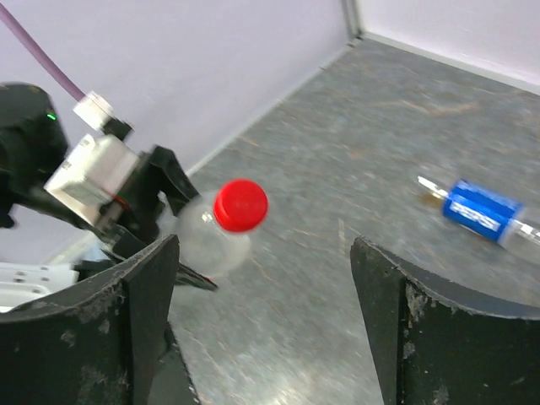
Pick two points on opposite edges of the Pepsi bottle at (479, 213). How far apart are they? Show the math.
Actual size ≈ 5.5 cm
Opposite edges: (472, 230), (489, 190)
Size in the image = sqrt((489 - 472)^2 + (230 - 190)^2) = 43 px
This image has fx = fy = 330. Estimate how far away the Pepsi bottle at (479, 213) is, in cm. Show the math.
Depth = focal length * actual size / size in the image = 330 * 5.5 / 43 = 42.2 cm
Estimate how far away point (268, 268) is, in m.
0.542
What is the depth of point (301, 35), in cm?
78.7
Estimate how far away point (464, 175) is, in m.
0.497
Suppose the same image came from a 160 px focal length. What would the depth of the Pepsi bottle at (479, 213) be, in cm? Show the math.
Depth = focal length * actual size / size in the image = 160 * 5.5 / 43 = 20.5 cm
